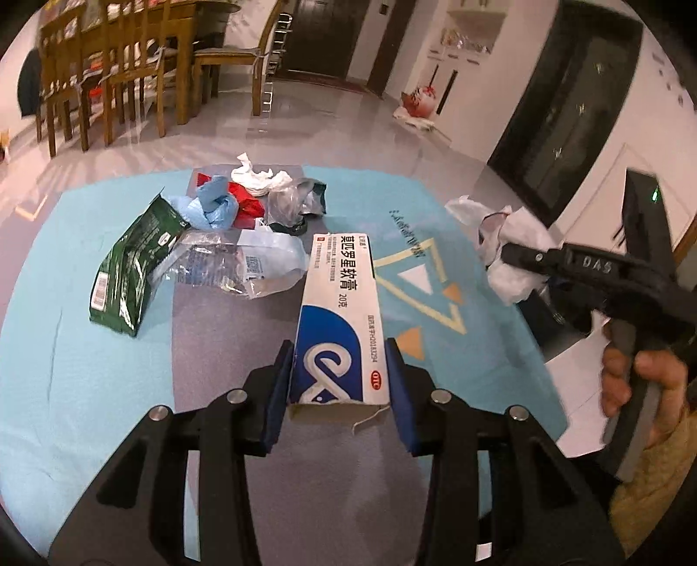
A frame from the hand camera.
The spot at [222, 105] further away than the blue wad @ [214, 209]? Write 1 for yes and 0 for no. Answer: 1
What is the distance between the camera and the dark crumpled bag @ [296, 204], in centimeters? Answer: Approx. 26.9 centimeters
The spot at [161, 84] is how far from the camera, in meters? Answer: Approx. 0.796 meters
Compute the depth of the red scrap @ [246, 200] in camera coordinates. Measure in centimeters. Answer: Approx. 23.6 centimeters
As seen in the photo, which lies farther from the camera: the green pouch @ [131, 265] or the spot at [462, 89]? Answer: The spot at [462, 89]
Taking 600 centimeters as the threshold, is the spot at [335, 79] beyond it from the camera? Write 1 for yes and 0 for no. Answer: 0
